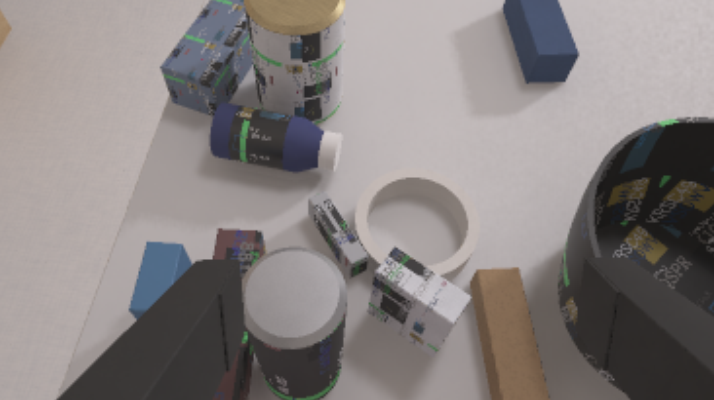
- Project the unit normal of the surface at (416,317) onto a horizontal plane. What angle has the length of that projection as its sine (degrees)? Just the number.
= 90
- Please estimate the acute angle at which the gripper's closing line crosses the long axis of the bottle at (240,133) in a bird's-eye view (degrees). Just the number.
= 11
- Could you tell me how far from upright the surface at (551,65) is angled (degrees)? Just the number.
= 1
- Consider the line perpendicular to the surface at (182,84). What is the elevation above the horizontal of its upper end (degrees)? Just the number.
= 1
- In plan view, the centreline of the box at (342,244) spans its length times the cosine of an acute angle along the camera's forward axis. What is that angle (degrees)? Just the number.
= 36
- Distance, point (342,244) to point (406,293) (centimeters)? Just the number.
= 8.1
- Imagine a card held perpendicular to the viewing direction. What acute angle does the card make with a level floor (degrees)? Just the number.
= 32
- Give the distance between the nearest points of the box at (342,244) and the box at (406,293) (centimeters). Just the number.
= 2.0
